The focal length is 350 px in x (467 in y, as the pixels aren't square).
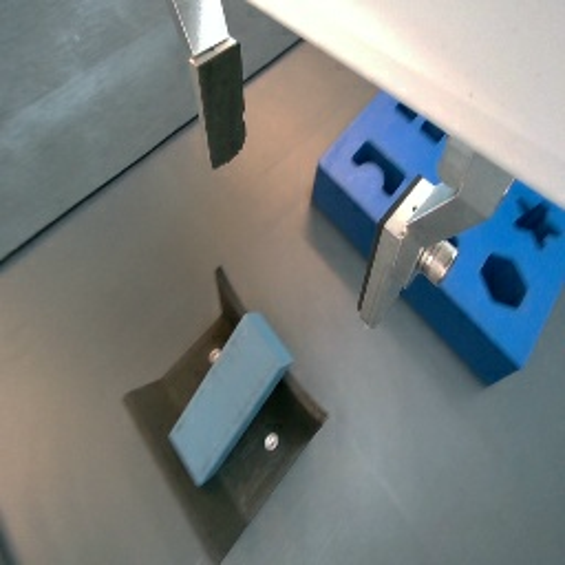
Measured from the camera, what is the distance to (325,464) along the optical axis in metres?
0.300

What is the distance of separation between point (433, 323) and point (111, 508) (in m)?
0.316

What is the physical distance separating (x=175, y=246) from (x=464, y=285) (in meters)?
0.283

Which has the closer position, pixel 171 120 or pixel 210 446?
pixel 210 446

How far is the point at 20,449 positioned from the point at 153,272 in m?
0.159

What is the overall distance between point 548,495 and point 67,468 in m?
0.417

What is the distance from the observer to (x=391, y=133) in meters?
0.366

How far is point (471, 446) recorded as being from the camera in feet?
1.021

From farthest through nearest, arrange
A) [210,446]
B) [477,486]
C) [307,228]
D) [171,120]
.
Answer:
[171,120] > [307,228] > [477,486] > [210,446]

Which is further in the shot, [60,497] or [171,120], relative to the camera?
[171,120]

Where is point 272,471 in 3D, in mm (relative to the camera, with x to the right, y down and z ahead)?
(-3, 119, 289)

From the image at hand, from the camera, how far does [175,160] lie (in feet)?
1.314

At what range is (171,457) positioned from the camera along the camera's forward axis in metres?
0.265

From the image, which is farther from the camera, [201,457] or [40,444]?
[40,444]

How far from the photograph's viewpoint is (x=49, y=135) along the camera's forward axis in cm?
34.6

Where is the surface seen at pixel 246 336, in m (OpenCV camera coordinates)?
(-0.022, 0.029, 0.249)

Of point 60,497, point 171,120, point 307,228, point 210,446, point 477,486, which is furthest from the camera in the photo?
point 171,120

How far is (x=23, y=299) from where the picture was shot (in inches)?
13.15

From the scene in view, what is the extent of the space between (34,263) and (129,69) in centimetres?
18.4

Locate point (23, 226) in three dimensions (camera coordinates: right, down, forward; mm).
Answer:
(-256, -43, 346)

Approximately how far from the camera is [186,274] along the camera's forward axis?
0.353 metres

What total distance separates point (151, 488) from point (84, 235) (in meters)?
0.208

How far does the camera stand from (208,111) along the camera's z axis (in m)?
0.143
